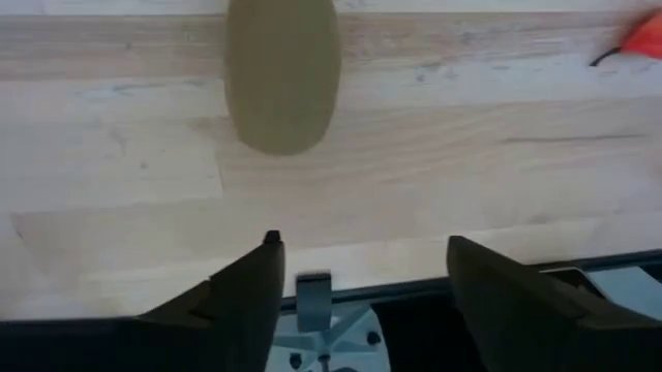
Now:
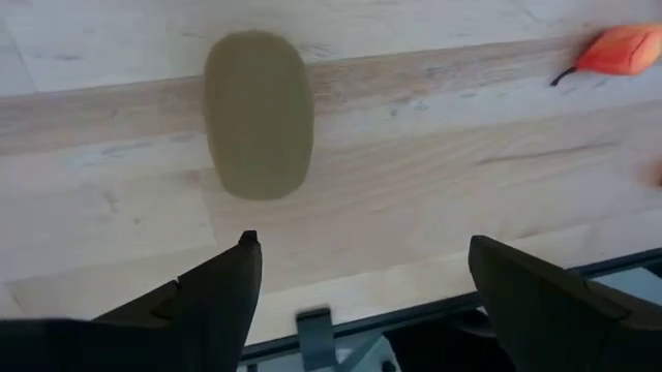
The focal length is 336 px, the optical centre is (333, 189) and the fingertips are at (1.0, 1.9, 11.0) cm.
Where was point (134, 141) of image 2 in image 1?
[147, 80]
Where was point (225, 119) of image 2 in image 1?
[245, 66]
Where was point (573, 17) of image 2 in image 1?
out of view
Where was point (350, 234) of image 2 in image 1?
[359, 201]
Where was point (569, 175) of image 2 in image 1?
[591, 164]
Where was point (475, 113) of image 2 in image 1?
[506, 87]
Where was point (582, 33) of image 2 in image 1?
[635, 10]
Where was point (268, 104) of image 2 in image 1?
[292, 55]
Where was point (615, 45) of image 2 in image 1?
out of view
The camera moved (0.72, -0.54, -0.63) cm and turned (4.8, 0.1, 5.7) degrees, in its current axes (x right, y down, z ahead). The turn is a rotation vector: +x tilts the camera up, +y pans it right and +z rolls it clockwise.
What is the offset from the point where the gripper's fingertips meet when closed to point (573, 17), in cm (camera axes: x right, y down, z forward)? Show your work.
Match in image 1: out of view, so can't triangulate
Estimated depth ~ 18.5 cm
Right of the camera ~ 13.4 cm
Down from the camera ~ -9.6 cm
From the fingertips = (right, down, depth) - fingertips = (13.4, -9.6, 18.5) - (1.0, 1.9, 11.0) = (12.4, -11.5, 7.5) cm
Between the fingers? no
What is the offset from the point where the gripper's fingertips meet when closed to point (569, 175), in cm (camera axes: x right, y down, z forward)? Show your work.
Match in image 1: (591, 164)
Lens distortion: small
With the camera's turn undone = (591, 164) rotated by (-4.8, -0.1, -5.7) degrees = (586, 167)
Disparity in x = 586 - 569 = 17 px
Pixels from centre = 586 - 333 = 253 px
Depth = (focal length * move right - pixels from centre * move ahead) / disparity = (336 * 0.72 - 253 * (-0.63)) / 17 = (241.92 - (-159.39)) / 17 = 401.31 / 17 = 23.6 cm
Right of the camera ~ 16.8 cm
Down from the camera ~ -1.0 cm
From the fingertips = (right, down, depth) - fingertips = (16.8, -1.0, 23.6) - (1.0, 1.9, 11.0) = (15.8, -2.9, 12.6) cm
Between the fingers? no
